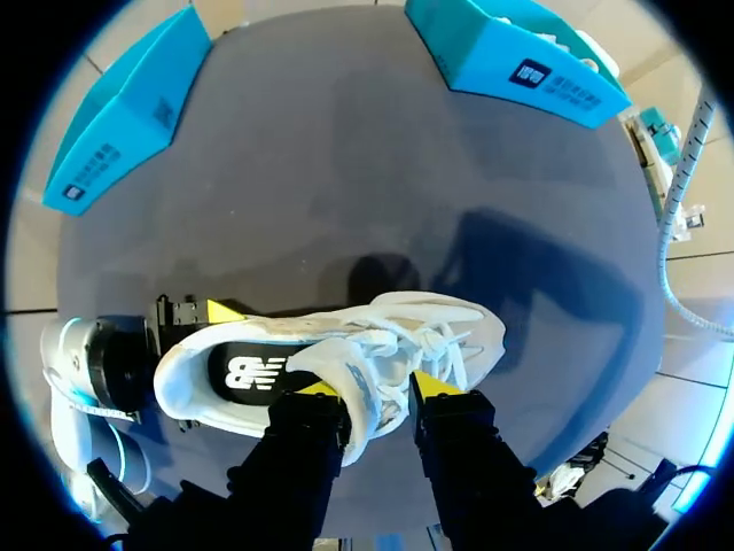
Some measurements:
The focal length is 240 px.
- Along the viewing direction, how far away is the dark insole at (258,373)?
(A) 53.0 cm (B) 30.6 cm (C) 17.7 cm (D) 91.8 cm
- (C)
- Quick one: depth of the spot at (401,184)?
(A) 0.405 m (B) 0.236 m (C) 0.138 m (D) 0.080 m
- (B)
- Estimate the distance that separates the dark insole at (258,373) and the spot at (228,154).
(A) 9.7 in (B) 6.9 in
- (A)
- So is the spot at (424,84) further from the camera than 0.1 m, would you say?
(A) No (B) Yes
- (B)
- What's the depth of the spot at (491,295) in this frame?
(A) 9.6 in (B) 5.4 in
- (A)
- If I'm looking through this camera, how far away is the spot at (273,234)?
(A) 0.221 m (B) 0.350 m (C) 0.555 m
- (A)
